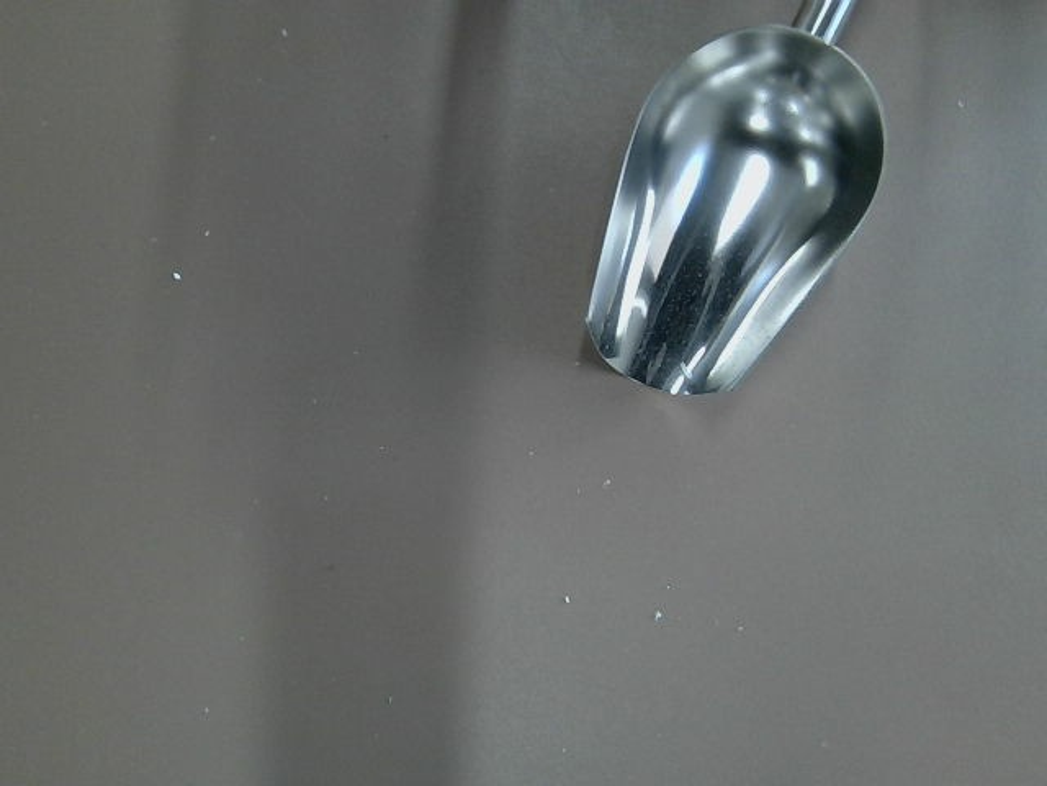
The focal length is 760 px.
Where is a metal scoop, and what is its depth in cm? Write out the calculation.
Pixel: (736, 212)
Edge pixels: (626, 156), (858, 226)
Span in pixels = sqrt((858 - 626)^2 + (226 - 156)^2) = 242 px
Real span ≈ 9.5 cm
Distance = focal length * real span / span in pixels = 760 * 9.5 / 242 = 29.8 cm
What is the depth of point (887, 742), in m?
0.33
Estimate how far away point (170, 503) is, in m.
0.34
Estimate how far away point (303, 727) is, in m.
0.34
